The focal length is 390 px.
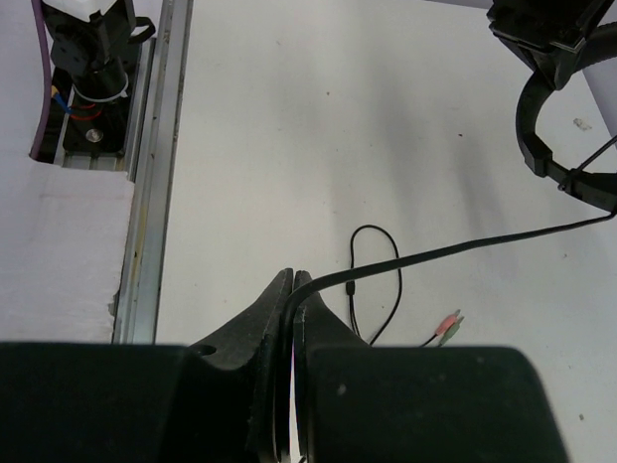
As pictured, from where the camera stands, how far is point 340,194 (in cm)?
51.6

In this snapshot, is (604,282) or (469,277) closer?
(469,277)

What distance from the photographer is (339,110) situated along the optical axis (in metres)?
0.577

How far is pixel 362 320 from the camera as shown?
449mm

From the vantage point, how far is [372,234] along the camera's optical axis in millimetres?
499

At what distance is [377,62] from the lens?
2.079 ft

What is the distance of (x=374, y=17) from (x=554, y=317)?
21.95 inches

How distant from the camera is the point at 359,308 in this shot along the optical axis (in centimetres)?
45.5

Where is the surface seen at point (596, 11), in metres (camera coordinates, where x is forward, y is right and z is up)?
(0.272, 0.202, 0.154)

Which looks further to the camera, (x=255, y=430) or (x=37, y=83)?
(x=37, y=83)

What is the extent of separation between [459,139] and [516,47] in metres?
0.288

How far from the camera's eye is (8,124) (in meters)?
0.479

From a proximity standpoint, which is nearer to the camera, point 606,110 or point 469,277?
point 469,277

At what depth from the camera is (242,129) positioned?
0.533 metres

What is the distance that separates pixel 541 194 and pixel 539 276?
0.137 m

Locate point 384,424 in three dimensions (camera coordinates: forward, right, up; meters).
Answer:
(0.031, 0.006, -0.016)

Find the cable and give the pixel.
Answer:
(469, 246)

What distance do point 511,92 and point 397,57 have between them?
0.670 feet
